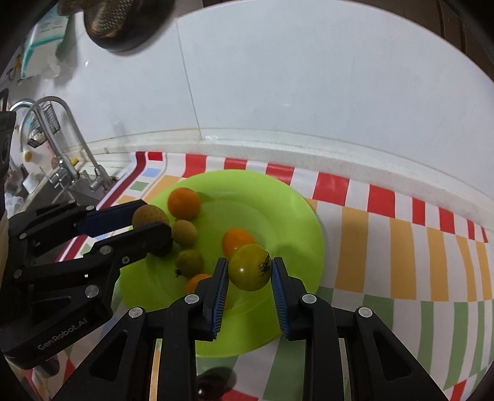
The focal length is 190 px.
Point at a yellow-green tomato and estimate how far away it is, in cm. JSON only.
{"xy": [249, 266], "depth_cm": 10.6}
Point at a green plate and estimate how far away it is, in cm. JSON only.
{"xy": [251, 201], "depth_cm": 22.3}
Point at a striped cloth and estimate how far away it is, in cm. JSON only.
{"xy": [402, 256], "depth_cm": 16.0}
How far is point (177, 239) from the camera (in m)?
0.18
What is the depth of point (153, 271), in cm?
17.5
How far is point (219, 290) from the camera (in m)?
0.09
